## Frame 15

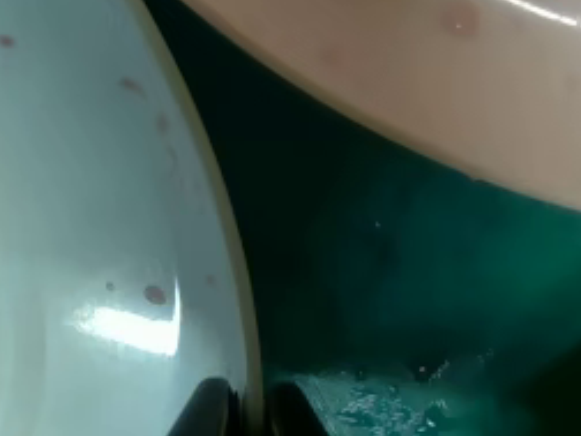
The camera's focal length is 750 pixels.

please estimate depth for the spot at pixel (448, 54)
Roughly 8 cm from the viewpoint.
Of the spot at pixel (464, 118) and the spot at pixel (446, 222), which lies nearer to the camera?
The spot at pixel (464, 118) is nearer.
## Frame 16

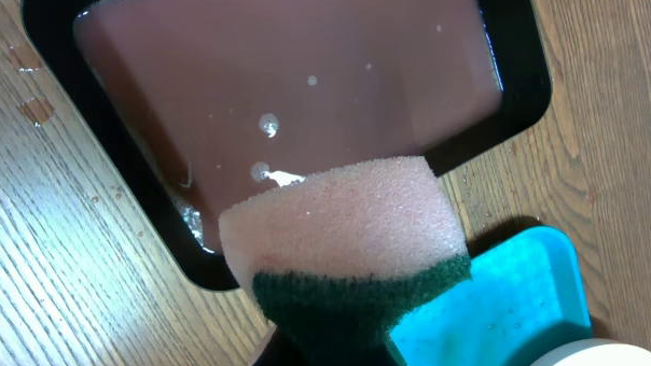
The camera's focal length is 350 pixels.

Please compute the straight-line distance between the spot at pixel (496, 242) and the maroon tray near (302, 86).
I get 21 cm.
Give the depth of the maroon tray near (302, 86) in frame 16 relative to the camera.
23 cm from the camera.
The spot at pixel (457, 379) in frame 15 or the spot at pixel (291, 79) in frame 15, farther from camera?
The spot at pixel (457, 379) in frame 15 is the farther one.
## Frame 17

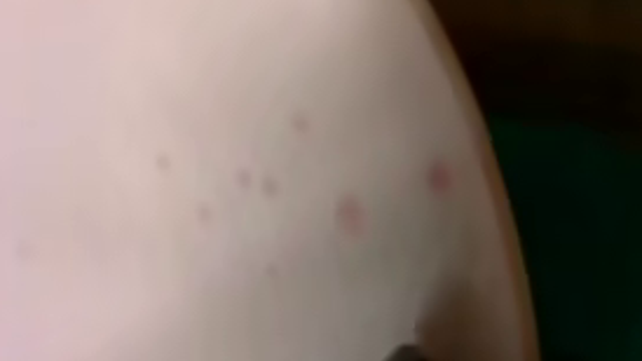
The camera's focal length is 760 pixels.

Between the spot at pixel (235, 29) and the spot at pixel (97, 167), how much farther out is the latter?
2 cm.
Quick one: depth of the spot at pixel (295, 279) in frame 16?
Estimated at 7 cm.
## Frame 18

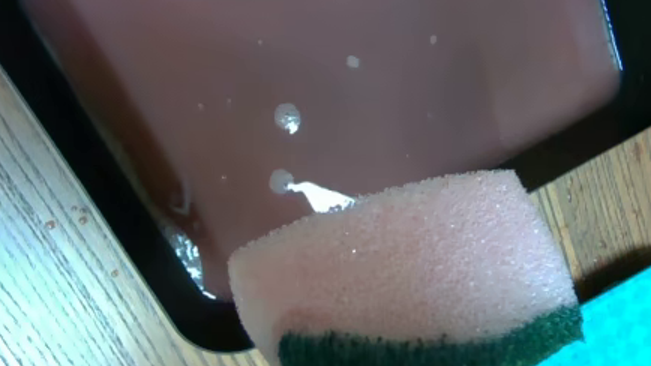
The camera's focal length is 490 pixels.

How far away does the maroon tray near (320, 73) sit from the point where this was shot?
It's 23 cm away.
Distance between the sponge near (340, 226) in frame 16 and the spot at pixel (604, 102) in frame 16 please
That's roughly 35 cm.
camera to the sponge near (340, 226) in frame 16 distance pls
Estimated at 7 cm.
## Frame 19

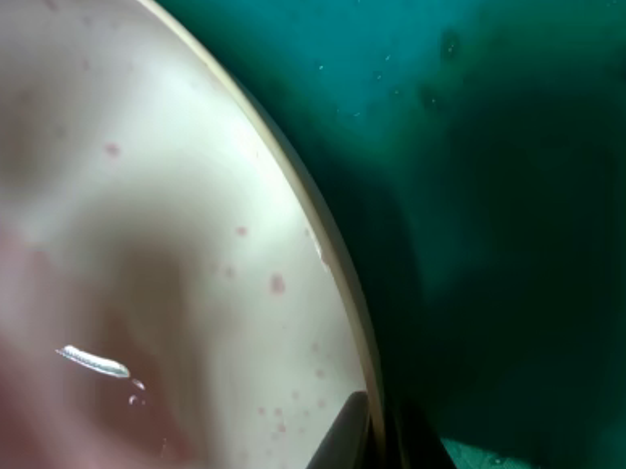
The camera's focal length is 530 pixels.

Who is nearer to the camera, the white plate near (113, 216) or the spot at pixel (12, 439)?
The white plate near (113, 216) is closest.
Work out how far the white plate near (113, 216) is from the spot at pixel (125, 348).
They're about 3 cm apart.
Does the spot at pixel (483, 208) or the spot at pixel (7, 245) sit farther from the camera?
Farther: the spot at pixel (7, 245)
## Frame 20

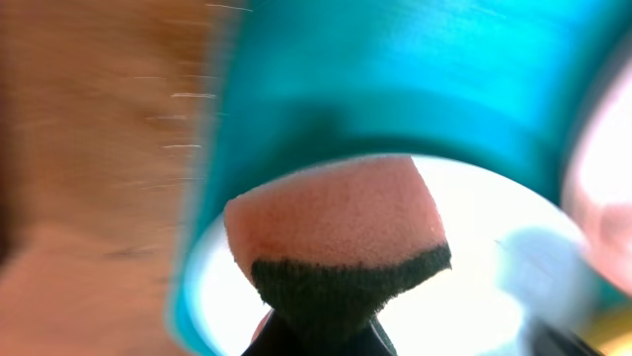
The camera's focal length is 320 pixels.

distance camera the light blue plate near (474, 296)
Its depth is about 18 cm.
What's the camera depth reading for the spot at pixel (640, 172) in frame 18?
27 cm, roughly.
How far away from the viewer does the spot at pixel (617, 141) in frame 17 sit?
Maybe 10 cm.
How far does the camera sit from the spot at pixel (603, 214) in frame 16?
It's 33 cm away.
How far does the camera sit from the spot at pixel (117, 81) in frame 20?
13 cm, roughly.
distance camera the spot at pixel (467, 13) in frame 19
Approximately 8 cm.
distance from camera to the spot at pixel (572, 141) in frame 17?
The depth is 10 cm.
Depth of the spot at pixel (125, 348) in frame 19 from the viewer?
Its depth is about 13 cm.
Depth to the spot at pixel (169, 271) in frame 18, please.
Looks like 22 cm.
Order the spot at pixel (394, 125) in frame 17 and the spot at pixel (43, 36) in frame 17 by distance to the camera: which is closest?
The spot at pixel (394, 125) in frame 17 sits closer.
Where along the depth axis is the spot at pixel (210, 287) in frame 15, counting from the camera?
10 cm or so.
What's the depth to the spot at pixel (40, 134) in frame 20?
14 cm, roughly.
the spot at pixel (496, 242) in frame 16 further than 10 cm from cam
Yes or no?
Yes.
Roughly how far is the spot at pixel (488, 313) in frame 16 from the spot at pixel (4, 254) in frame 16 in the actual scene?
I'd say 36 cm.
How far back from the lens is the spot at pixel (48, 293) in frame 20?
Maybe 20 cm.
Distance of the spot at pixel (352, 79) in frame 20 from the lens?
Estimated at 12 cm.
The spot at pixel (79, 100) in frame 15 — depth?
9 cm or so.
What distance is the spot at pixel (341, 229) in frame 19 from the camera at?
About 10 cm.
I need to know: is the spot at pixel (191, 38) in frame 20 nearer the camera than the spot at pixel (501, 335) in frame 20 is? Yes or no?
Yes.
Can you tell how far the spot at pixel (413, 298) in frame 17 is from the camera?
Roughly 11 cm.
